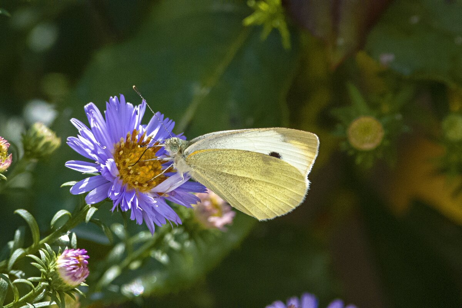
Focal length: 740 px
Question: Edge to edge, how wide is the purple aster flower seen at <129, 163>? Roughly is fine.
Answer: Approx. 3 cm

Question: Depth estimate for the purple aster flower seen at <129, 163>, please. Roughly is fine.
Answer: Approx. 13 cm

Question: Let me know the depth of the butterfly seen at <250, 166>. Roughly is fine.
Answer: Approx. 15 cm

